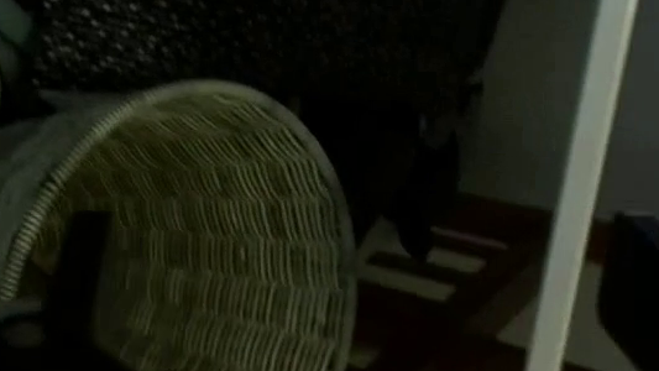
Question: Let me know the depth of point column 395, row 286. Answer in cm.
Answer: ~135.4 centimeters

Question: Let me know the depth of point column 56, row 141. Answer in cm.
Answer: ~47.1 centimeters

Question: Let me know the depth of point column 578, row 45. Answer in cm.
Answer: ~144.3 centimeters

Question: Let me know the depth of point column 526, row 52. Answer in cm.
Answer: ~149.0 centimeters

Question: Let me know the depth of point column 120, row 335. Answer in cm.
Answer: ~71.3 centimeters

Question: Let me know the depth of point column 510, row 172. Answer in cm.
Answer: ~156.7 centimeters

